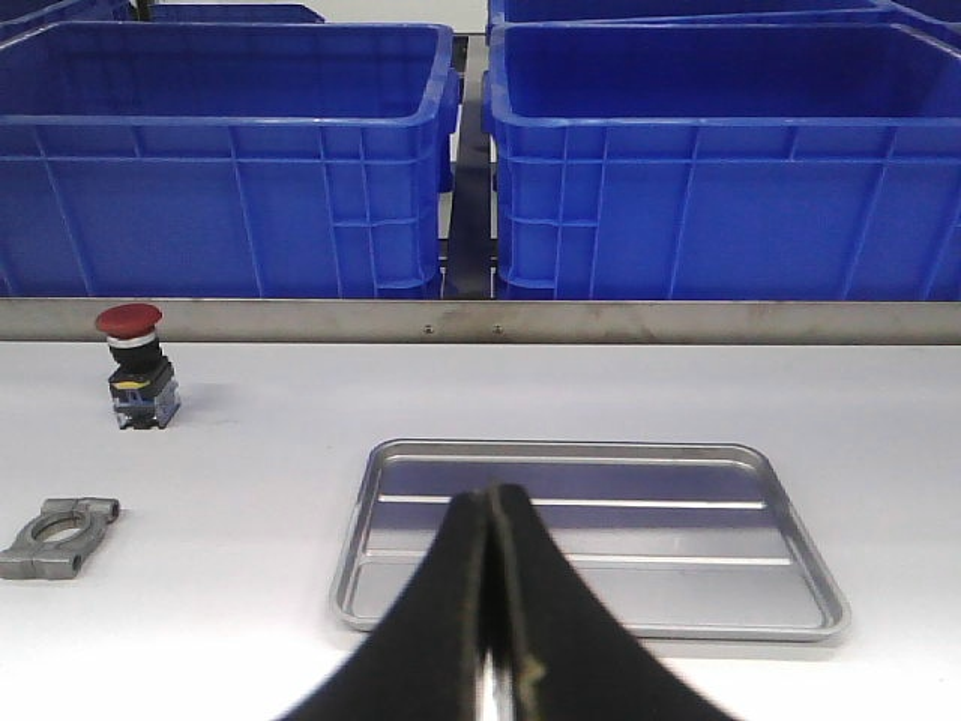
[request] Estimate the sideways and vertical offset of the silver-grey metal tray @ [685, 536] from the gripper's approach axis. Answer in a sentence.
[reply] In the end effector's frame, pointing the fingers straight at the silver-grey metal tray @ [685, 536] calls for a shift of 105mm to the right and 160mm down.
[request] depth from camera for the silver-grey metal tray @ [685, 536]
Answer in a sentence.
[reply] From the lens, the silver-grey metal tray @ [685, 536] is about 389mm away.
